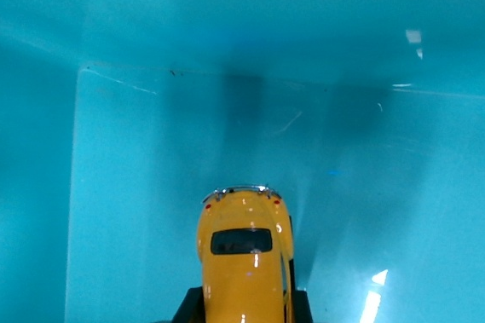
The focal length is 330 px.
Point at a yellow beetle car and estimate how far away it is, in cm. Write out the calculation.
Pixel: (245, 246)
Opposite edges: (203, 291), (293, 287)
Span in pixels = sqrt((293 - 203)^2 + (291 - 287)^2) = 90 px
True span: about 4.1 cm
Depth = focal length * true span / span in pixels = 330 * 4.1 / 90 = 15.0 cm
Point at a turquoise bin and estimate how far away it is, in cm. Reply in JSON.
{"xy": [380, 102], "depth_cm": 16.2}
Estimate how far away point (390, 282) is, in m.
0.171
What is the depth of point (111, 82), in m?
0.191
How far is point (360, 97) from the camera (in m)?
0.163
